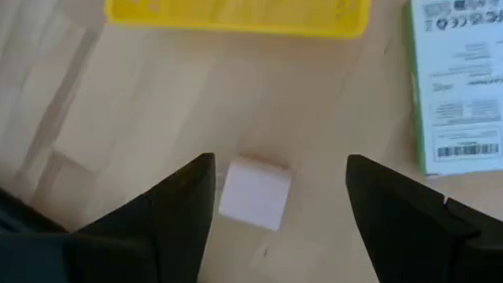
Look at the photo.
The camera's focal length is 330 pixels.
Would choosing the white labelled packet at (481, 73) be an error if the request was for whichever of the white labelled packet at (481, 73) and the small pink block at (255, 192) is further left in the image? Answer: Yes.
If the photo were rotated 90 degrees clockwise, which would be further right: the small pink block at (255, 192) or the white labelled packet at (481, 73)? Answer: The white labelled packet.
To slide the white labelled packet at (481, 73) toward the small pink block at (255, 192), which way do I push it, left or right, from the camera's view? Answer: Left.
